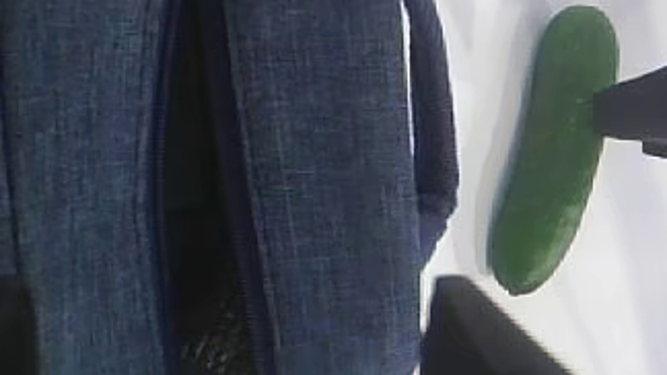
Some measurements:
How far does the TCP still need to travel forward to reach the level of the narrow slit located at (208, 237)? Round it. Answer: 10 cm.
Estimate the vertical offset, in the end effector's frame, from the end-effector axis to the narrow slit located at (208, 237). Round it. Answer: 4 cm down.
